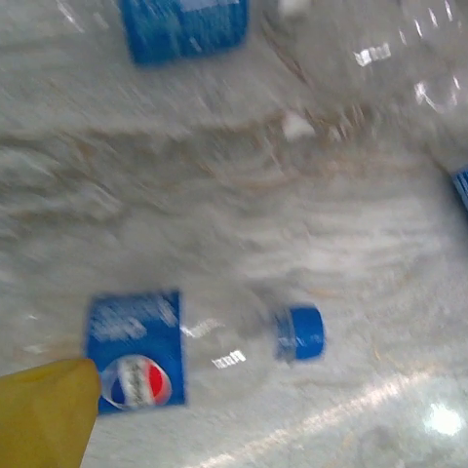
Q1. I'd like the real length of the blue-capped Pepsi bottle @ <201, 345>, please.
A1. 11.7 cm

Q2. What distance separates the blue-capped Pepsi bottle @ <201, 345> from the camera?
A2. 22.7 cm

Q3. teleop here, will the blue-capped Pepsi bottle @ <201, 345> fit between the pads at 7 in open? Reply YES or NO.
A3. YES

